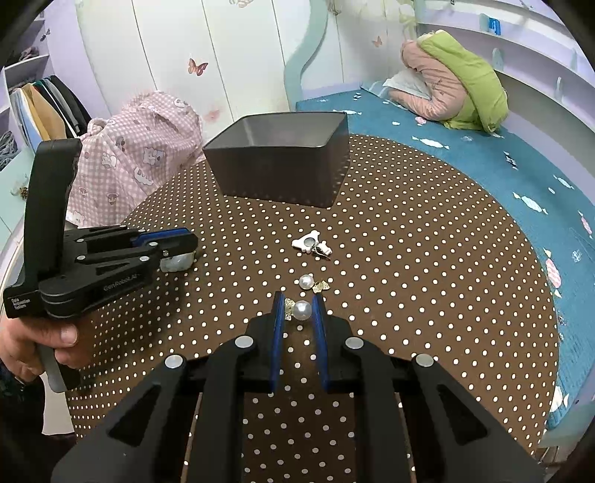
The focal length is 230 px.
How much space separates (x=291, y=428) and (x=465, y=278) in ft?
0.56

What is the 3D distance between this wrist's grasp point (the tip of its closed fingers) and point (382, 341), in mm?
63

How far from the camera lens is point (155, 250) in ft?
0.47

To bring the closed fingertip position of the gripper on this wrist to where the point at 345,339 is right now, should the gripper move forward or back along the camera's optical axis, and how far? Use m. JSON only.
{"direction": "back", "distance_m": 0.048}

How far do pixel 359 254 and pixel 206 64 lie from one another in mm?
1441

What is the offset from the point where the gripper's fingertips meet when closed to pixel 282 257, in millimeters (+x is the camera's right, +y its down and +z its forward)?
(-14, -23, 68)

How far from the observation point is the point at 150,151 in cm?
72.1

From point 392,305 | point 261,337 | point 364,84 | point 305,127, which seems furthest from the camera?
point 364,84

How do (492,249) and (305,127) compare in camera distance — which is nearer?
(492,249)

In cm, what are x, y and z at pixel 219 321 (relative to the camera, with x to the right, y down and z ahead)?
(-6.2, 6.3, 16.7)

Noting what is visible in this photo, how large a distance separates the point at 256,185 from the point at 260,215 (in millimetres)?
33

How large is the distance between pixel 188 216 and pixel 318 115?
20.0cm

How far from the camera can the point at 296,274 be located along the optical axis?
184 millimetres

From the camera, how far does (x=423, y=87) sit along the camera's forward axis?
897 mm

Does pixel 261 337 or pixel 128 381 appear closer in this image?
pixel 261 337

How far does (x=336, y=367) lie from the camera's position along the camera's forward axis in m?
0.07

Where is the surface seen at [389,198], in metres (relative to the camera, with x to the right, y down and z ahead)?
(0.095, -0.045, 0.222)

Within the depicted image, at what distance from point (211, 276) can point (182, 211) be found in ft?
0.41

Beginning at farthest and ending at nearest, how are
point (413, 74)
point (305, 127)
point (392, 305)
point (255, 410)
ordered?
point (413, 74) → point (305, 127) → point (392, 305) → point (255, 410)

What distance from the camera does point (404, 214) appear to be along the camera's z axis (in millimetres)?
205

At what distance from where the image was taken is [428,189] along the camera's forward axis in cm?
22.1

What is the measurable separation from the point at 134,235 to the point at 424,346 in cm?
25.2

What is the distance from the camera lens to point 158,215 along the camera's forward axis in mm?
282

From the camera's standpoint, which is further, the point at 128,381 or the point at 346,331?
the point at 128,381

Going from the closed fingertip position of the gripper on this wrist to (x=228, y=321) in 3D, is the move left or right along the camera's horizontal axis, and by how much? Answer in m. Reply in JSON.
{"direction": "left", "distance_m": 0.054}

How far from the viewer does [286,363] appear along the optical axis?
139 millimetres

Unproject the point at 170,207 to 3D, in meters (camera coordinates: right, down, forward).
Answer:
(-0.178, -0.048, 0.286)
